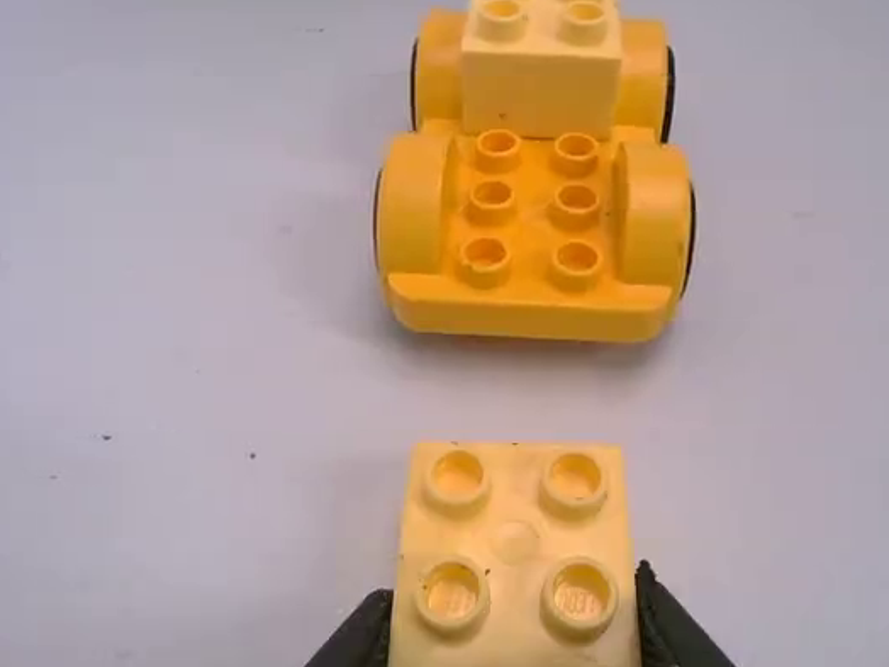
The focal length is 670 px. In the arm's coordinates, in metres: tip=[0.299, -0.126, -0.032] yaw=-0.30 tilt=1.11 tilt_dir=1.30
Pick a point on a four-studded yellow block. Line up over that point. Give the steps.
Four-studded yellow block: at (516, 537)
Going straight down, the gripper lands at: (516, 621)
Offset right in the picture: about 0.001 m
Offset up in the picture: about 0.009 m
Picture right, in the arm's axes = (cos(yaw), sin(yaw)) = (cos(-0.30), sin(-0.30)) = (0.955, -0.296)
Picture up, in the arm's axes = (-sin(yaw), cos(yaw)) = (0.296, 0.955)
Move = offset right * picture right + offset up * picture up = 0.001 * (0.955, -0.296) + 0.009 * (0.296, 0.955) = (0.004, 0.008) m
Target = tip + move = (0.299, -0.126) + (0.004, 0.008) = (0.303, -0.118) m
Length of the move = sqrt(0.004^2 + 0.008^2) = 0.009 m
Lined up already (within 0.02 m)? 0.009 < 0.02, so yes
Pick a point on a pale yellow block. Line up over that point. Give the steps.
Pale yellow block: at (542, 87)
Going straight down, the gripper lands at: (516, 621)
Offset right in the picture: about 0.007 m
Offset up in the picture: about 0.099 m
Picture right, in the arm's axes = (cos(yaw), sin(yaw)) = (cos(-0.30), sin(-0.30)) = (0.955, -0.296)
Picture up, in the arm's axes = (-sin(yaw), cos(yaw)) = (0.296, 0.955)
Move = offset right * picture right + offset up * picture up = 0.007 * (0.955, -0.296) + 0.099 * (0.296, 0.955) = (0.036, 0.092) m
Target = tip + move = (0.299, -0.126) + (0.036, 0.092) = (0.335, -0.034) m
Length of the move = sqrt(0.036^2 + 0.092^2) = 0.099 m
Lined up already (within 0.02 m)? 0.099 >= 0.02, so no
